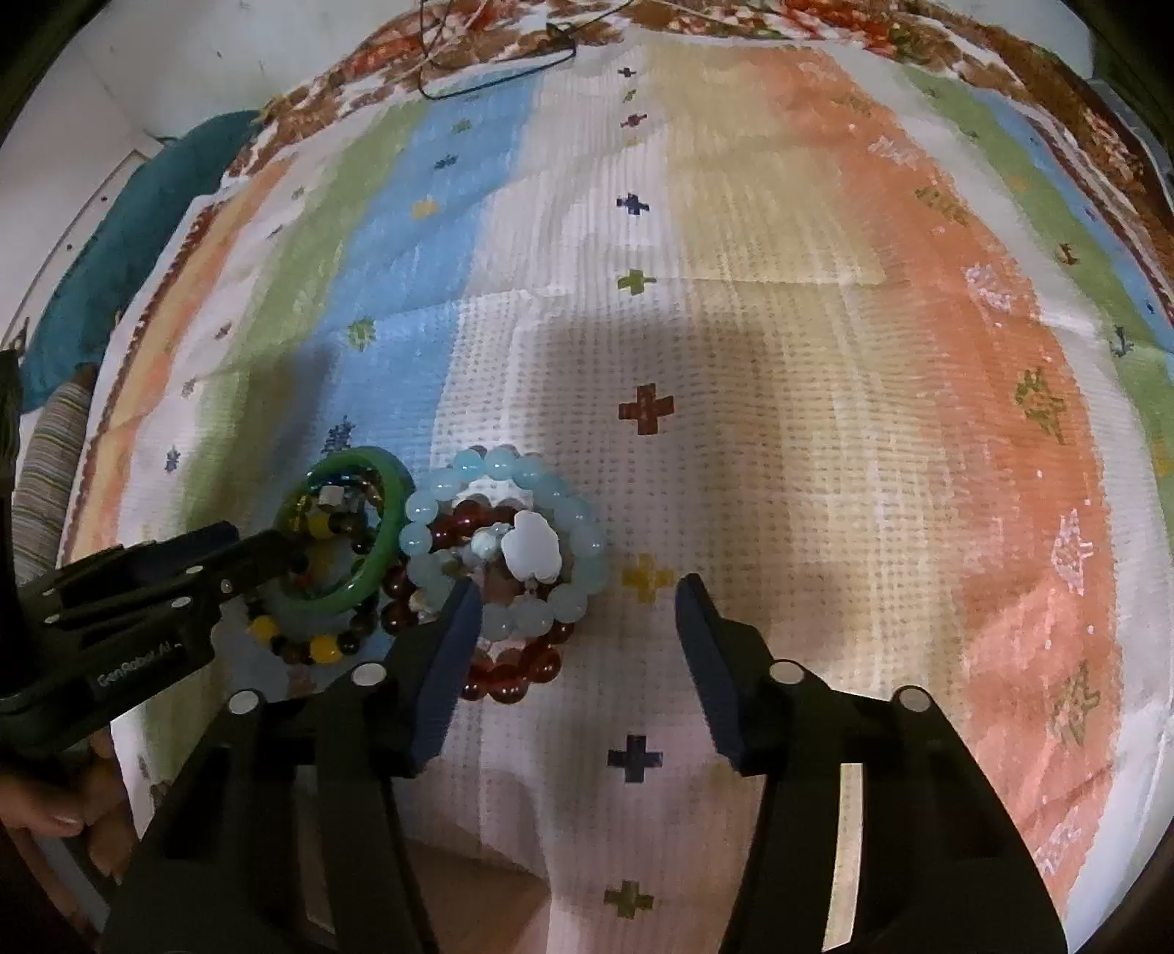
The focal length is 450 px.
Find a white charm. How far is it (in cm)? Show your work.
Pixel: (532, 544)
Endpoints: (531, 511), (531, 577)
Apparent size = 577 - 511 = 66 px
True size ≈ 2.0 cm
Distance from the camera = focal length * true size / apparent size = 450 * 2.0 / 66 = 13.6 cm
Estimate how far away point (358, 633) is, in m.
0.151
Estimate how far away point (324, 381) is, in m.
0.205
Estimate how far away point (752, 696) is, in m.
0.070
